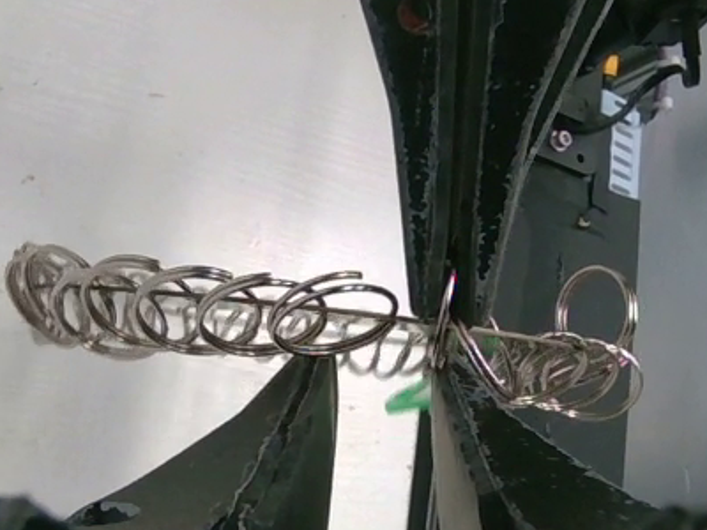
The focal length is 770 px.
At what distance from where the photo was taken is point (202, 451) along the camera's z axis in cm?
9.4

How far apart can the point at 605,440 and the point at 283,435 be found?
420mm

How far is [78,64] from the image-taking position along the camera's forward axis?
36.3 cm

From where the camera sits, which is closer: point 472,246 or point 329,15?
point 472,246

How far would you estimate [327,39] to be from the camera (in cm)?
42.8

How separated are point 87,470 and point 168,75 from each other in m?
0.190

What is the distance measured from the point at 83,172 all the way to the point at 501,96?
290 mm

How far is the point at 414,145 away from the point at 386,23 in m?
0.018

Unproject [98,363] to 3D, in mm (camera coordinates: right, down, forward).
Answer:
(-113, 44, 345)

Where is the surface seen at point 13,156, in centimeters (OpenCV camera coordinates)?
(-14.9, -4.8, 34.3)

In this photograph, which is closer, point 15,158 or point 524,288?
point 15,158

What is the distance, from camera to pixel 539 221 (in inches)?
18.81

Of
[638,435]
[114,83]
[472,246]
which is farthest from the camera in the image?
[638,435]

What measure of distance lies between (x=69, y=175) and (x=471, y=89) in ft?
0.943

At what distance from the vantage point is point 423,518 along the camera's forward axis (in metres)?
0.407

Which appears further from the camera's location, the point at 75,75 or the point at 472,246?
the point at 75,75

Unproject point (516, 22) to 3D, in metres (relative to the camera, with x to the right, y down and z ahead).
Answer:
(0.021, -0.031, 0.098)

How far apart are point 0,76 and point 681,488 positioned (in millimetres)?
466

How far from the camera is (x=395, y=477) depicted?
1.318ft

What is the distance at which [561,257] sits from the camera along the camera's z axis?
0.481 m

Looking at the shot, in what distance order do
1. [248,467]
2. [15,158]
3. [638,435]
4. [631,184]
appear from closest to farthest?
[248,467], [15,158], [638,435], [631,184]

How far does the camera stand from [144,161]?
369 mm

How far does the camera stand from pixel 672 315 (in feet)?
1.704
